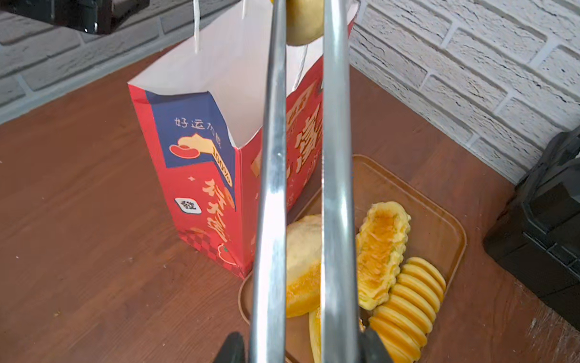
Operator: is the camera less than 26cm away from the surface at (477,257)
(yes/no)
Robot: no
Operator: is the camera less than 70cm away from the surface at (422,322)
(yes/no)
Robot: yes
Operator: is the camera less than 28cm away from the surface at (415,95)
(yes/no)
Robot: no
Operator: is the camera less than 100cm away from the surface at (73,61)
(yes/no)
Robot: yes
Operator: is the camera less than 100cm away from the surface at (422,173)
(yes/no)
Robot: yes
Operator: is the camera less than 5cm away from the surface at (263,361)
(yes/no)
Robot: no
